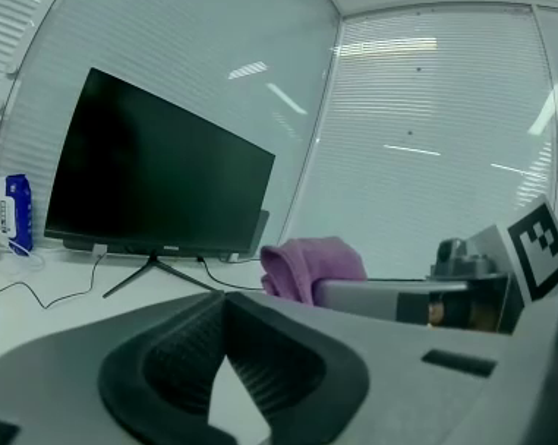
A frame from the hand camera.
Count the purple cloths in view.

One

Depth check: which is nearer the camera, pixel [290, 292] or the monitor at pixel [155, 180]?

pixel [290, 292]

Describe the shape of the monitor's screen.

The screen is a wide, flat rectangle.

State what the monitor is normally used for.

Displaying images from a computer

